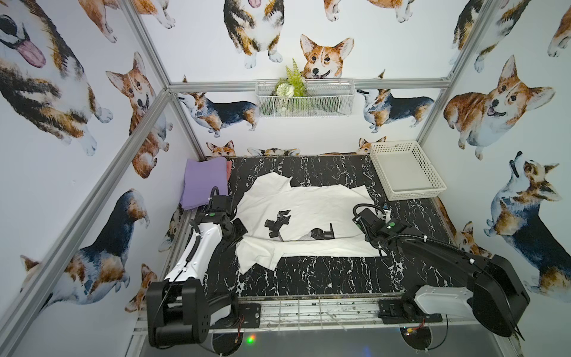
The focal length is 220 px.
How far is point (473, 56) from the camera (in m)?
0.844
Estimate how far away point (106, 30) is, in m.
0.656
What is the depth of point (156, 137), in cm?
86.8
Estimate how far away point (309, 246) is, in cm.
86.8
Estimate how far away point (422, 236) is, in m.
0.534
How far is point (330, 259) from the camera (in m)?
0.881
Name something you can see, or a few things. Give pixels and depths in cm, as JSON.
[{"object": "white plastic basket", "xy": [405, 172], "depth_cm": 112.5}, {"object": "folded pink t-shirt", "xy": [229, 163], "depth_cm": 118.3}, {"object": "artificial green fern plant", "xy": [290, 93], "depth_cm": 82.9}]
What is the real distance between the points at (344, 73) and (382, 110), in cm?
28.1
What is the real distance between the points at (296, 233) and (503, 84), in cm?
90.5
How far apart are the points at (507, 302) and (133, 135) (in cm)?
105.5
